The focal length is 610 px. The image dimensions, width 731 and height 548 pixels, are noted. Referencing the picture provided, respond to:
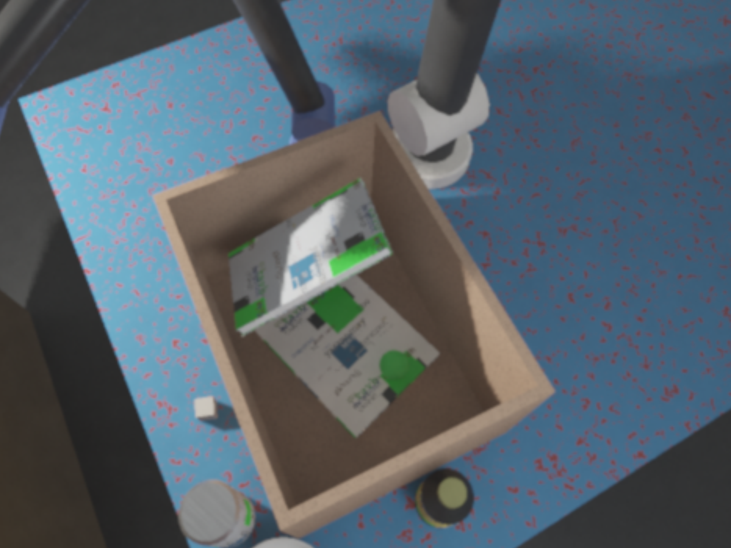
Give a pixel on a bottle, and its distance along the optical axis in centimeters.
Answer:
(445, 498), 66.7 centimeters

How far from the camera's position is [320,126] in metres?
0.884

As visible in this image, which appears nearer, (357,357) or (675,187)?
(357,357)

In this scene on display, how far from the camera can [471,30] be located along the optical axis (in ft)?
2.317

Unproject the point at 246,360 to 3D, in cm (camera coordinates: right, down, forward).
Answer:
(-16.8, 12.2, 85.1)

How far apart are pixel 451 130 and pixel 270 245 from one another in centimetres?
31.8

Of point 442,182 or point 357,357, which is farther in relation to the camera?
point 442,182

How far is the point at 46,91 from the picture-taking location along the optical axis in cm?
105.2

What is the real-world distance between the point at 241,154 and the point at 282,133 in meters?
0.078

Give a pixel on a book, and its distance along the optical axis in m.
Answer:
(306, 255), 0.724 m

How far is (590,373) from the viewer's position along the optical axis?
2.817 feet

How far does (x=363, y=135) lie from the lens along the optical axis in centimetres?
77.9

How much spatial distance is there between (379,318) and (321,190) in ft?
0.654

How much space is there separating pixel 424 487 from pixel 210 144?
2.117 ft

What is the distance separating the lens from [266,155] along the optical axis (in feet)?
2.420

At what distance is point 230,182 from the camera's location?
73.6 centimetres

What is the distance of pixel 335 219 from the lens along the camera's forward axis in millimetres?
738

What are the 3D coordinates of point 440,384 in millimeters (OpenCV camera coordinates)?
(103, 152, 844)

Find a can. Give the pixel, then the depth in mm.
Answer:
(216,515), 655 mm
